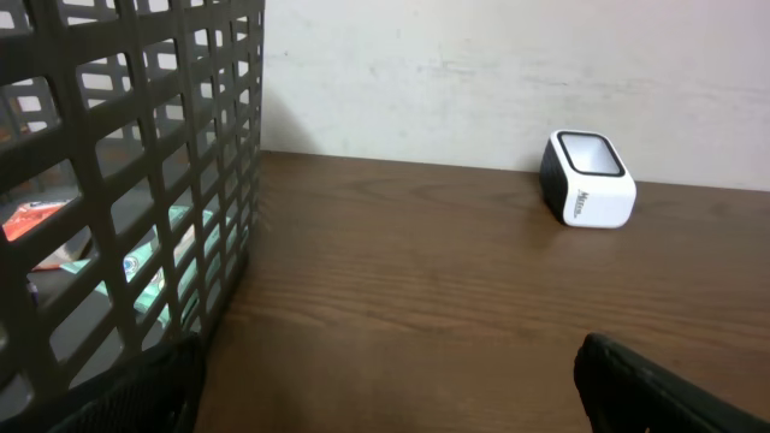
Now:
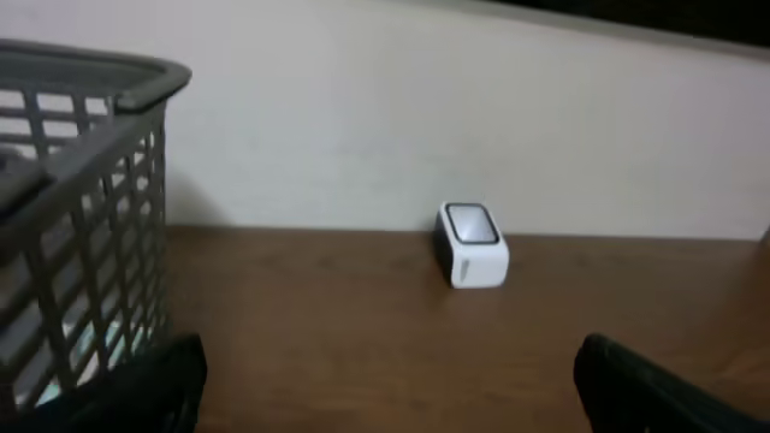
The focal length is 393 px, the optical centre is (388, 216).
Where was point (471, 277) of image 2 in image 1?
[587, 213]
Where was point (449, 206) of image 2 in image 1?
[562, 134]
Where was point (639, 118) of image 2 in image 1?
out of view
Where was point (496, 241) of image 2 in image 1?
[620, 173]
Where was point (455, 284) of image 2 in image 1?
[568, 221]
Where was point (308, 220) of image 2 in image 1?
[401, 151]
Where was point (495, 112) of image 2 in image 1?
[627, 25]
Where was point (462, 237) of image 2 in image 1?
[579, 167]
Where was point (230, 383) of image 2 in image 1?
[322, 287]
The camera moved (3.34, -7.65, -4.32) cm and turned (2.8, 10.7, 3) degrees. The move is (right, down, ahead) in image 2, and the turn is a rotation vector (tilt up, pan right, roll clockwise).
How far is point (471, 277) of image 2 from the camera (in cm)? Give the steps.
Match in image 1: (587, 213)
Lens distortion: small
Corrected for the turn = (587, 213) rotated by (-2.8, -10.7, -3) degrees = (502, 224)
Shift in y = 224 − 277 = -53 px
Pixels from centre = 224 − 216 = 8 px
Depth = (focal length × move down − pixels from centre × move ahead) ÷ shift = (393 × (-7.65) − 8 × (-4.32)) ÷ (-53) = (-3006.45 − (-34.56)) ÷ (-53) = -2971.89 ÷ (-53) = 56.1 cm
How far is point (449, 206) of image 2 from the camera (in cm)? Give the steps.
Match in image 1: (562, 134)
Lens distortion: small
Corrected for the turn = (562, 134) rotated by (-2.8, -10.7, -3) degrees = (475, 152)
Shift in y = 152 − 206 = -54 px
Pixels from centre = 152 − 216 = -64 px
Depth = (focal length × move down − pixels from centre × move ahead) ÷ shift = (393 × (-7.65) − (-64) × (-4.32)) ÷ (-54) = (-3006.45 − 276.48) ÷ (-54) = -3282.93 ÷ (-54) = 60.8 cm
